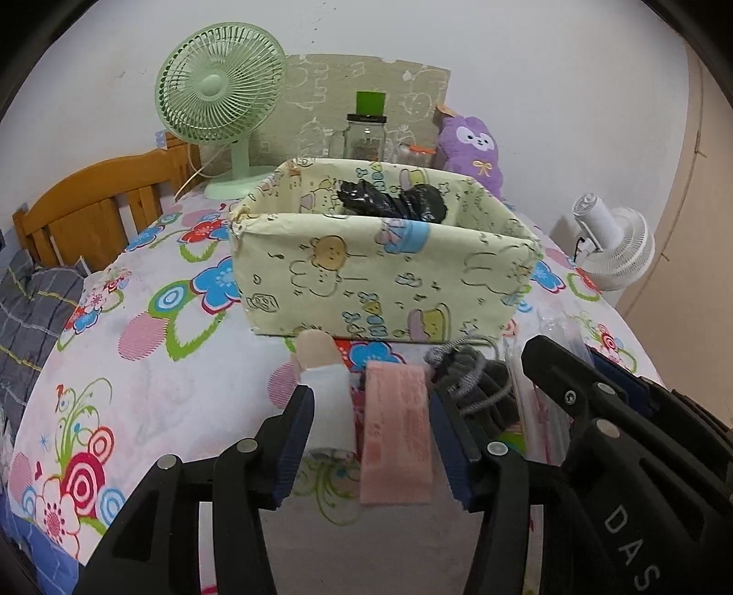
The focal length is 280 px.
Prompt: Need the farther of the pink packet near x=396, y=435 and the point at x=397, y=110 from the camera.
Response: Of the pink packet near x=396, y=435 and the point at x=397, y=110, the one farther from the camera is the point at x=397, y=110.

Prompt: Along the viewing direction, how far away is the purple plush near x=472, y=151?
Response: The distance between the lens and the purple plush near x=472, y=151 is 461 millimeters.

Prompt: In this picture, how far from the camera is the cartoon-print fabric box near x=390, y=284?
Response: The camera is separated from the cartoon-print fabric box near x=390, y=284 by 169 millimeters.

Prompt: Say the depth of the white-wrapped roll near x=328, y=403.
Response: The white-wrapped roll near x=328, y=403 has a depth from the camera of 152 millimeters.

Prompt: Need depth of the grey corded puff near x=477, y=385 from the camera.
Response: The distance between the lens and the grey corded puff near x=477, y=385 is 150 millimeters.

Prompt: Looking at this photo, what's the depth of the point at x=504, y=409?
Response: The camera sees the point at x=504, y=409 at a depth of 144 millimeters.

